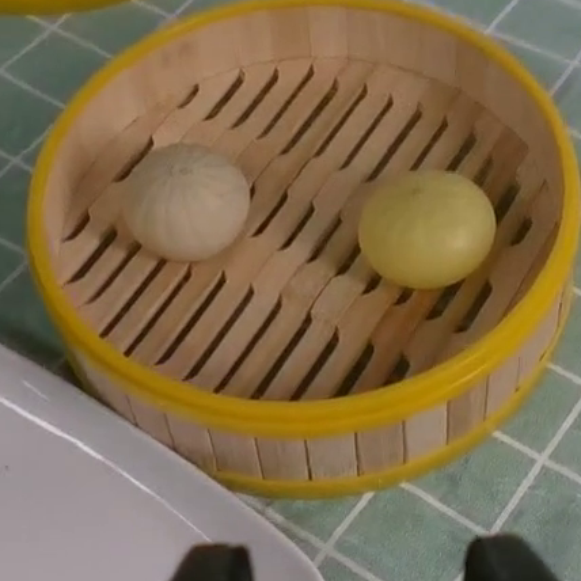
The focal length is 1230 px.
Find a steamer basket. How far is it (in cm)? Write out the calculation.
Position in the image: (315, 378)
Opposite edges: (29, 245), (574, 245)
Span in the image = 574 - 29 = 545 px
Actual span ≈ 21.4 cm
Distance from the camera = focal length * actual span / span in the image = 1230 * 21.4 / 545 = 48.3 cm
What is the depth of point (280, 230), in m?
0.535
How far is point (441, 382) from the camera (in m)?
0.441
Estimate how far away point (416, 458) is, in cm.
47.7
